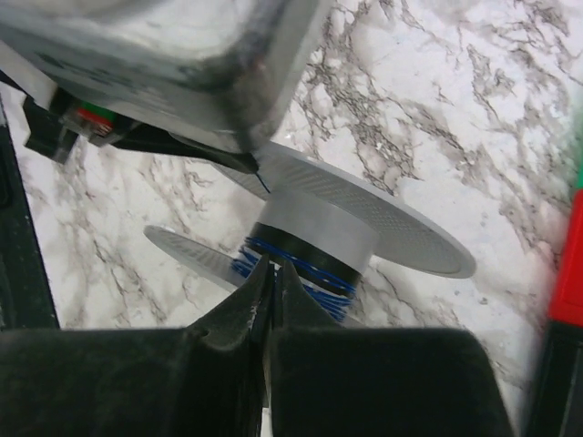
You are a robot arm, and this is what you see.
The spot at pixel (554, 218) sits 34.4 centimetres from the camera.
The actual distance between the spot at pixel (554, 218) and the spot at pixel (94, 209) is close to 49.0 centimetres.
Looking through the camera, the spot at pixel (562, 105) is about 36.3 centimetres away.
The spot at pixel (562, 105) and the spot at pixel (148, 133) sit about 40.7 centimetres from each other.
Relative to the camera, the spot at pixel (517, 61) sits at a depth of 37.9 centimetres.
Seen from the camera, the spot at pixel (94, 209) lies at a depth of 41.1 centimetres.
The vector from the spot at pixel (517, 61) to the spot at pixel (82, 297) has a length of 54.0 centimetres.
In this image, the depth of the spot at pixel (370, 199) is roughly 17.4 centimetres.
